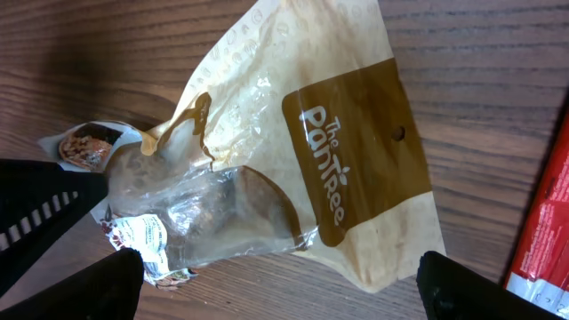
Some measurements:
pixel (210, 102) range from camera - 14 centimetres
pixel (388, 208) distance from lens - 14 centimetres
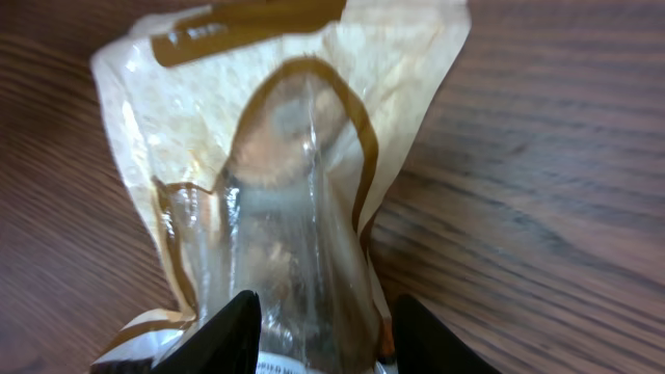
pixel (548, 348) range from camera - 11 centimetres
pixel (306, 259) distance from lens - 12 centimetres
